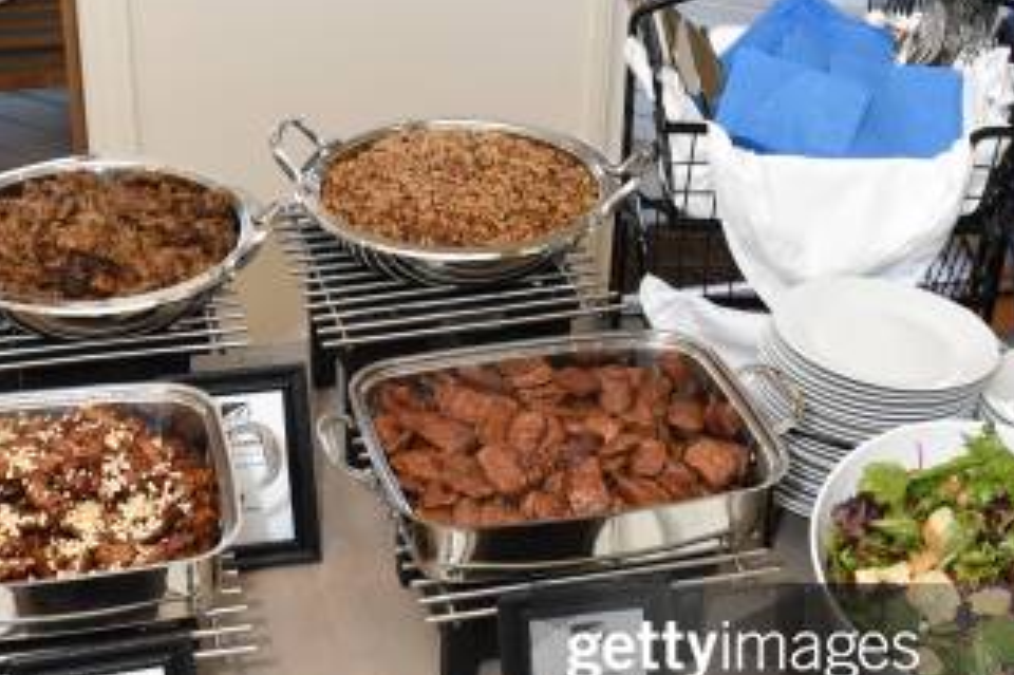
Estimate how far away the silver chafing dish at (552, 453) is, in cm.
115.8
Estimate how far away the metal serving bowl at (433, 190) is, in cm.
141.2
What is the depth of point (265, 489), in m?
1.362
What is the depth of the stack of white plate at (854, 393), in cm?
139.6
